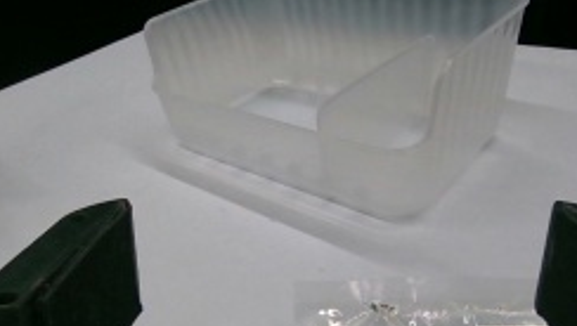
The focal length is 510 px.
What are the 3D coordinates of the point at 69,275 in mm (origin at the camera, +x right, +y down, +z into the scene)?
(-31, 16, 73)

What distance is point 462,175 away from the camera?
0.320 m

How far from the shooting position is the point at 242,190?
34.0 centimetres

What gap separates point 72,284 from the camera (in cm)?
7.3

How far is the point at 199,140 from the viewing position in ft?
1.240

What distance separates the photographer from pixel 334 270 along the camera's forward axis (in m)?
0.265

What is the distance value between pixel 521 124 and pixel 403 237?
150mm

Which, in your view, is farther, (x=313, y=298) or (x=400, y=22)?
(x=400, y=22)

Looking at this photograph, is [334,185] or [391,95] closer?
[334,185]

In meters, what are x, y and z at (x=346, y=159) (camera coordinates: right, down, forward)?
(0.032, -0.002, 0.284)

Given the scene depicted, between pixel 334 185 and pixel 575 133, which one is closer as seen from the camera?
pixel 334 185

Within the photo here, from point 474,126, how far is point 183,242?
0.608 feet

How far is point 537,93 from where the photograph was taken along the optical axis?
0.401m

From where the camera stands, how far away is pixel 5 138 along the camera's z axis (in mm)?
467

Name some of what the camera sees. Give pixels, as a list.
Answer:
- tub (336, 90)

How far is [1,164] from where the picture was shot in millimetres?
424

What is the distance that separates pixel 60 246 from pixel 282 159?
0.246 metres

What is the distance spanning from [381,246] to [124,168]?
8.31 inches
